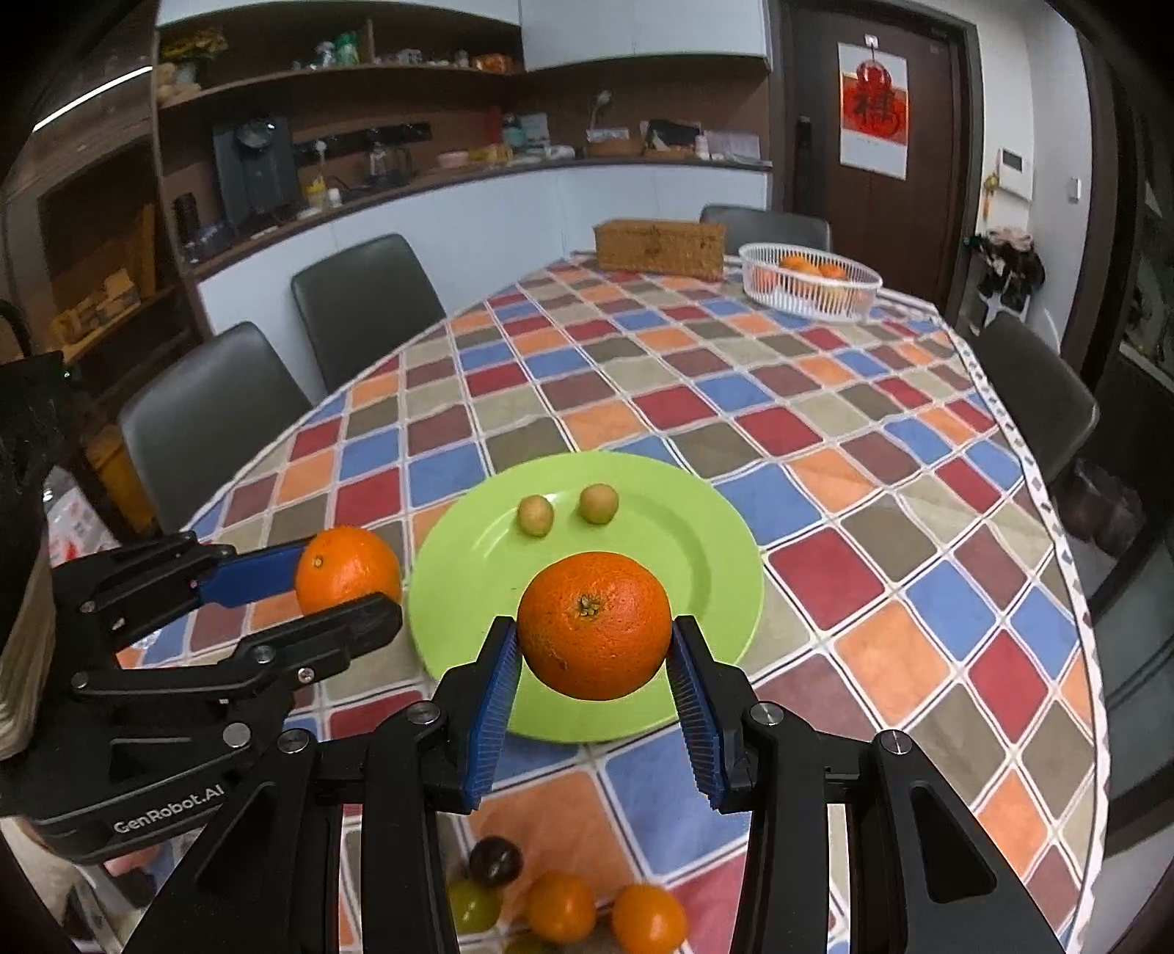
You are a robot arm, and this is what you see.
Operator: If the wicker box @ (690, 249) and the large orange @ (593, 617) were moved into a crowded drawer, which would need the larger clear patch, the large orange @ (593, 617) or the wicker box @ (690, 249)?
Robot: The wicker box
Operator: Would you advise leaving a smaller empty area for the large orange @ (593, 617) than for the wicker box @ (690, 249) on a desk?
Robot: Yes
